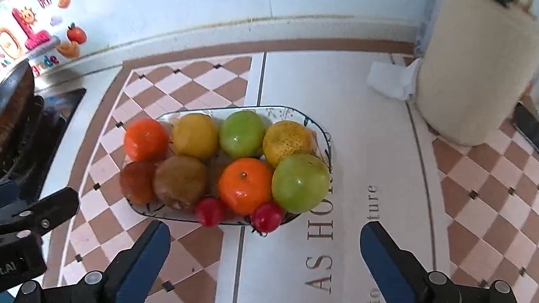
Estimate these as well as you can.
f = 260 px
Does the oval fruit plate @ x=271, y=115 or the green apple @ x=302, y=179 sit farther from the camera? The oval fruit plate
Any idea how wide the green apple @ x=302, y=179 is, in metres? 0.052 metres
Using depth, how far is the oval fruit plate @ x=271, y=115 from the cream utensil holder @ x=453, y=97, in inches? 9.5 inches
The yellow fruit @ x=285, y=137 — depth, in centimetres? 26.6 centimetres
